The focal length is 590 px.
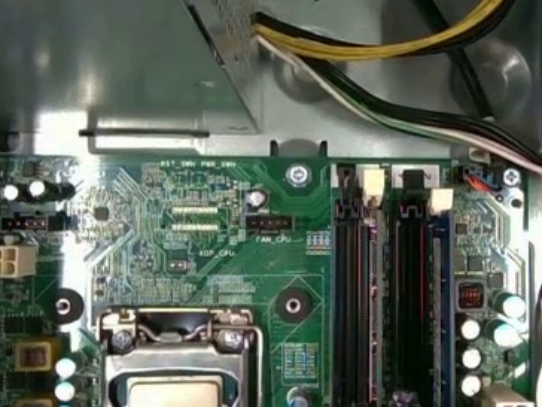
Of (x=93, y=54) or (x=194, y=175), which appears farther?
(x=194, y=175)

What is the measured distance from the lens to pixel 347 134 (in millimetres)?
208

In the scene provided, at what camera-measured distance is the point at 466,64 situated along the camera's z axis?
205 millimetres

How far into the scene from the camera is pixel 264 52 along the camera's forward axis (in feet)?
0.69

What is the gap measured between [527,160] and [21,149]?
171 mm

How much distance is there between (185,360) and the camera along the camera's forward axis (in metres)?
0.20

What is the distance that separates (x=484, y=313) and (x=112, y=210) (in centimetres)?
12.8

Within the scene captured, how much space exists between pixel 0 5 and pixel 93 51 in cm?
2.4

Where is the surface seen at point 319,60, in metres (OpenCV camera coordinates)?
(0.016, -0.046, 0.188)

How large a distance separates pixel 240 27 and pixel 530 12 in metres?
0.12

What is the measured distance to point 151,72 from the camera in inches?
4.92

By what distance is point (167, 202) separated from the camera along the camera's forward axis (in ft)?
0.66

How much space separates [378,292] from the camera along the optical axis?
0.626 ft

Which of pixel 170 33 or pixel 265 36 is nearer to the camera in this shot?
pixel 170 33

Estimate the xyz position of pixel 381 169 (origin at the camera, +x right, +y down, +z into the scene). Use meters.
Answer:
(0.037, -0.011, 0.193)

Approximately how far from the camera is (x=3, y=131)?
212 mm

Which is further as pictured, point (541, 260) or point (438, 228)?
point (541, 260)

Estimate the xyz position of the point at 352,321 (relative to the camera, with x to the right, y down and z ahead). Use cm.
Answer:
(2.7, 3.9, 19.3)

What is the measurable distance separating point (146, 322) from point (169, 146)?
2.31 inches

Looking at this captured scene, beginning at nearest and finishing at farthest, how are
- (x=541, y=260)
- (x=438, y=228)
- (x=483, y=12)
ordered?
(x=483, y=12) < (x=438, y=228) < (x=541, y=260)

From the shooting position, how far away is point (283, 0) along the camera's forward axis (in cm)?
21.4

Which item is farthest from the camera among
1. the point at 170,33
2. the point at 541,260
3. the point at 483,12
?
the point at 541,260
